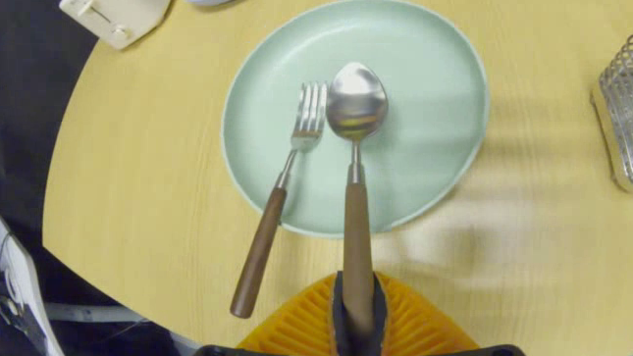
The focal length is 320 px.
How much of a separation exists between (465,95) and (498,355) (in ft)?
0.621

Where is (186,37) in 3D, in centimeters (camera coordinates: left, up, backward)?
(18.2, 20.2, -35.6)

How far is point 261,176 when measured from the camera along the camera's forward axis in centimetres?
24.1

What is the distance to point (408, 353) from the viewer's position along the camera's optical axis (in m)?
0.081

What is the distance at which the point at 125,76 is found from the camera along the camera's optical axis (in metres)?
0.388

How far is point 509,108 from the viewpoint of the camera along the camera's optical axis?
0.192 m

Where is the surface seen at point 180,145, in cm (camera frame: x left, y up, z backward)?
(14.0, 3.3, -29.9)

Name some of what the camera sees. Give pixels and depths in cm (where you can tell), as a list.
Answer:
- spoon (355, 169)
- counter (144, 169): 31.1 cm
- plate (419, 70): 21.7 cm

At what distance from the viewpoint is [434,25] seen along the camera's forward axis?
0.666ft

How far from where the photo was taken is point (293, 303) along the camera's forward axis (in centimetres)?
11.7

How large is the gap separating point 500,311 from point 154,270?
300 millimetres

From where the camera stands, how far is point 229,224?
0.836 feet

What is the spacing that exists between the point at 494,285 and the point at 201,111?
0.307 metres

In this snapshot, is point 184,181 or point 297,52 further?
point 184,181

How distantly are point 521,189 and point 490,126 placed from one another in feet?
0.188

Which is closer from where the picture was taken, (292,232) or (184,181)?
(292,232)

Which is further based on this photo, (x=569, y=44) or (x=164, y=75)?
(x=164, y=75)

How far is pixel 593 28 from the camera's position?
0.166 m
